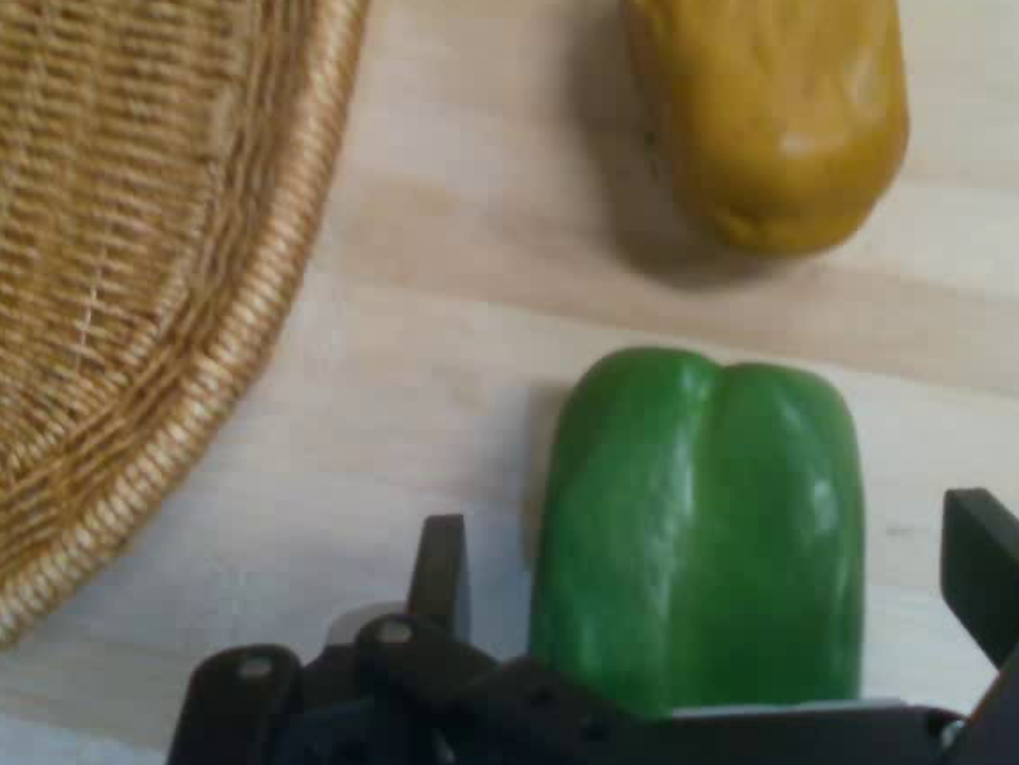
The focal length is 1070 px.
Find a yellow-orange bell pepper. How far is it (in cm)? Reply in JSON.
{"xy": [766, 84], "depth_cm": 21.5}
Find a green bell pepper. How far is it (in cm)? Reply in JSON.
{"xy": [702, 528], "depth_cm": 19.9}
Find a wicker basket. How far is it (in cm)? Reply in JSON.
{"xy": [94, 252], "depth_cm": 26.2}
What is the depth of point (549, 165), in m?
0.267
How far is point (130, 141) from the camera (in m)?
0.265
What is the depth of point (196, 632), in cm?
25.6
